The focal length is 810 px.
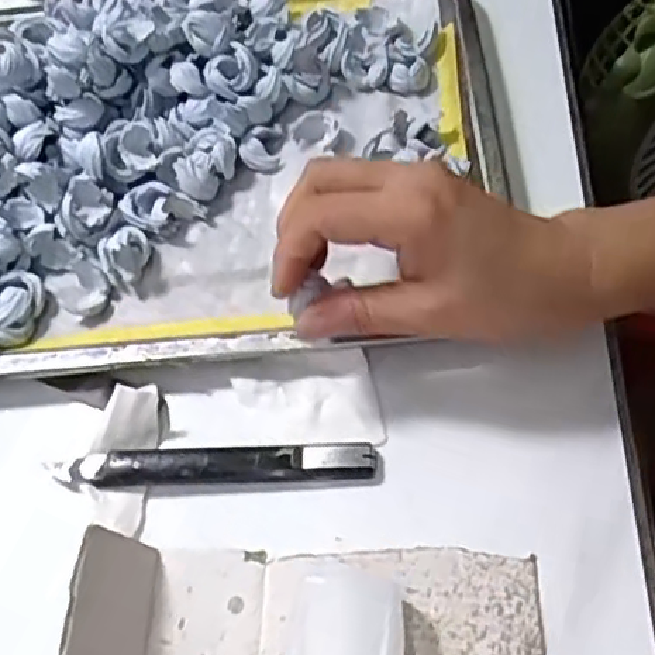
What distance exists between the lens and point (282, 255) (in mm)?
315

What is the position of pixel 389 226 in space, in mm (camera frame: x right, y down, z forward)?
(24, -39, 302)

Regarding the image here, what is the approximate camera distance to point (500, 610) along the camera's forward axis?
311 mm

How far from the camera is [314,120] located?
1.384ft

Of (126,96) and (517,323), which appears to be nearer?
(517,323)

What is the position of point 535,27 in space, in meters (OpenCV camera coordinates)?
(0.118, -0.169, 0.439)

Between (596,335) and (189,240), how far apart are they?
0.671 ft

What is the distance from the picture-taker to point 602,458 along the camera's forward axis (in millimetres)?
345

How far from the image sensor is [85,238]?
408 mm

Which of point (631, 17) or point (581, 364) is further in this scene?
point (631, 17)

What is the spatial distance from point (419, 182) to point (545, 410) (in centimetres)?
12.0

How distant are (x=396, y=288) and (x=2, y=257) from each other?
198mm

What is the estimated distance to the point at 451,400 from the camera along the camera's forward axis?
0.359 metres

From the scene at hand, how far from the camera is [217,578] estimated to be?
0.331 meters

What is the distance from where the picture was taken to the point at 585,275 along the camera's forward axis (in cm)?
31.7

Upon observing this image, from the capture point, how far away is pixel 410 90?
0.429 metres

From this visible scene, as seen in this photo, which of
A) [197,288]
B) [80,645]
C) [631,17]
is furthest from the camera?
[631,17]

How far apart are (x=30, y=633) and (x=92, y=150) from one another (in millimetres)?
223

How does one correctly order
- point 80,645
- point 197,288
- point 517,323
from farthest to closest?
point 197,288 → point 517,323 → point 80,645

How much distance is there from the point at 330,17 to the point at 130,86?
118 millimetres

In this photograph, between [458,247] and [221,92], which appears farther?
[221,92]

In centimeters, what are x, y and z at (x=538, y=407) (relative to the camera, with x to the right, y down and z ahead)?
(9.4, 3.5, 35.2)
